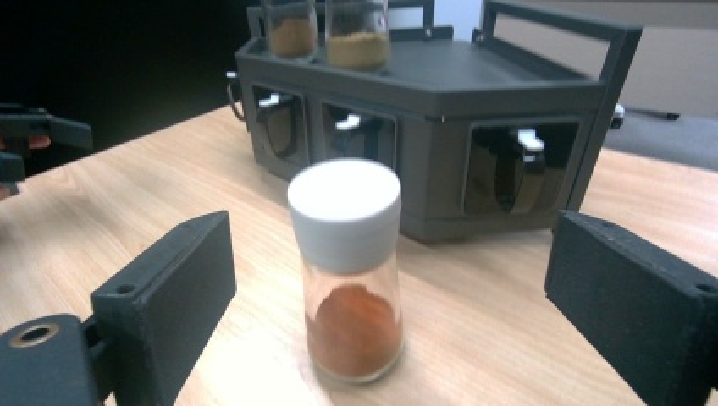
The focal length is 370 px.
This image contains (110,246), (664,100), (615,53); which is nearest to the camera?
(615,53)

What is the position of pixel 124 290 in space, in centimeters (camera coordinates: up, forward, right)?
(-1.5, 6.4, -4.1)

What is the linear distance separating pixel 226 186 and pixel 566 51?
1.47 m

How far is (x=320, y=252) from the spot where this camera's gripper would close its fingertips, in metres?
0.09

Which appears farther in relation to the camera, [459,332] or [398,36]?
[398,36]

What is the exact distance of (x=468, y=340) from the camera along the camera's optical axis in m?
0.27

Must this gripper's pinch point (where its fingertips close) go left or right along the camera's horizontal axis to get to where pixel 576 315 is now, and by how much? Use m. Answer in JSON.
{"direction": "right", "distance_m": 0.044}

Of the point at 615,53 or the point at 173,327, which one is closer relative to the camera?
the point at 173,327

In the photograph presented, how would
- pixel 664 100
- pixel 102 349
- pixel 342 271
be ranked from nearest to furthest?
pixel 102 349 < pixel 342 271 < pixel 664 100

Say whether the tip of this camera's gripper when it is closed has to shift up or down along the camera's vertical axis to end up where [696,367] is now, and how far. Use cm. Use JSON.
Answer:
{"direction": "down", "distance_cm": 2.2}

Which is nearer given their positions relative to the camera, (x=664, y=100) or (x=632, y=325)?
(x=632, y=325)

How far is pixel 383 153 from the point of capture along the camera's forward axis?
0.33 m

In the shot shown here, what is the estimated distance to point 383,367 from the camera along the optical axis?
23.6cm

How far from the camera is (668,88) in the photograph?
1.27 meters

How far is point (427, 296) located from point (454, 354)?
56 millimetres

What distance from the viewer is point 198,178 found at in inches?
19.32

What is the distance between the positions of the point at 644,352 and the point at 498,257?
28.0 centimetres

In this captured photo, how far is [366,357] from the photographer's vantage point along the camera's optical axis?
225 millimetres

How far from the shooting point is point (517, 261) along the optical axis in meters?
0.34

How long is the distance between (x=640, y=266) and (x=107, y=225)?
1.567 feet

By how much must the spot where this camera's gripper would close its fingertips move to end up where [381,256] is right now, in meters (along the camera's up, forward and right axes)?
(-0.022, 0.085, 0.004)

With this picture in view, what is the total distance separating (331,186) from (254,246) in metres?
0.18

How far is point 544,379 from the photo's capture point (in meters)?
0.24

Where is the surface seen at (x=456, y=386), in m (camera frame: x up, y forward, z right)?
(-0.122, 0.243, 0.065)

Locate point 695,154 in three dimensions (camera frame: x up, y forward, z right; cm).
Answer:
(22.8, 172.5, 158.7)

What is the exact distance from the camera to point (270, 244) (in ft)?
1.16

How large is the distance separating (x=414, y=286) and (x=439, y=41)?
369 mm
